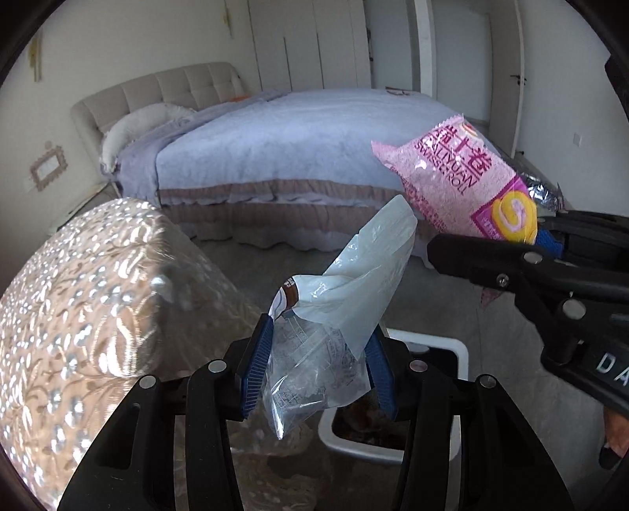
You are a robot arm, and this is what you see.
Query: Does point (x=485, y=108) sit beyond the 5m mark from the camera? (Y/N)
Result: N
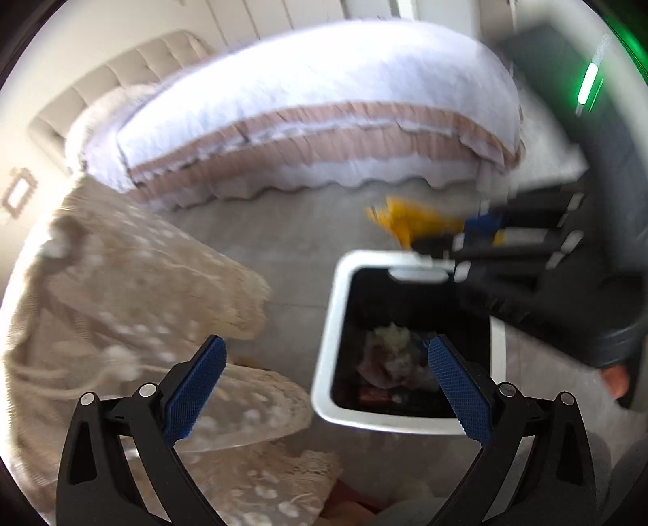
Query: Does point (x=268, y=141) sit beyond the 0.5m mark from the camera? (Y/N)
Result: Y
